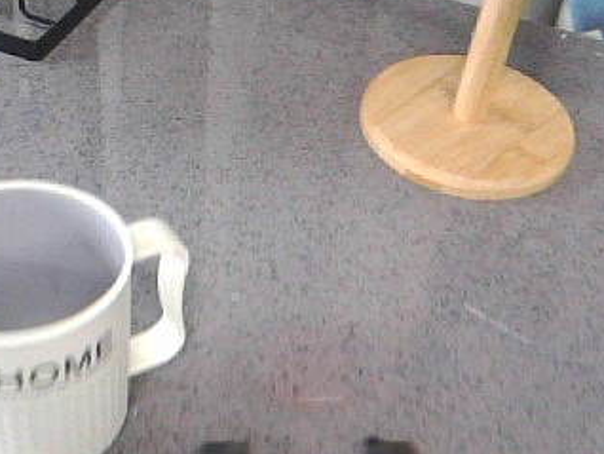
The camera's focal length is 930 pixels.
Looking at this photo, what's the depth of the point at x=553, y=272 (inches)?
19.8
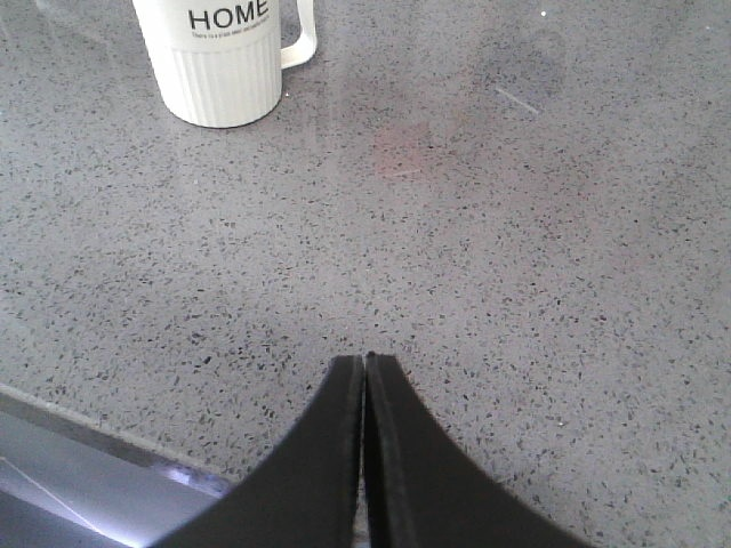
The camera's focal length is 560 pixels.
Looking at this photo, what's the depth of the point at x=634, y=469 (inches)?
9.2
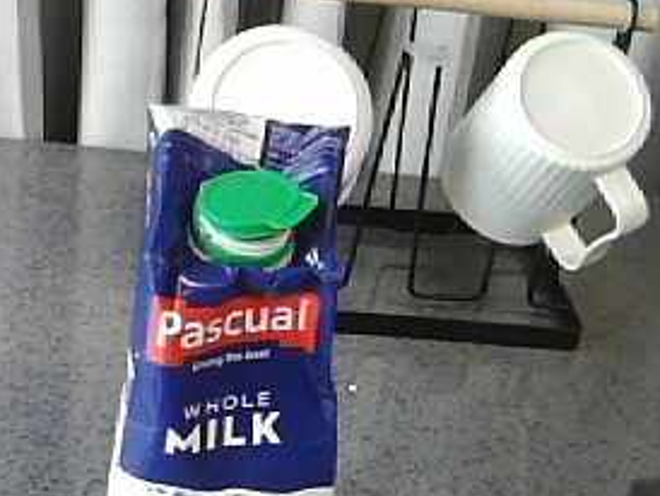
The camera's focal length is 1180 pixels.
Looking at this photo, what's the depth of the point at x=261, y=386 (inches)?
13.8
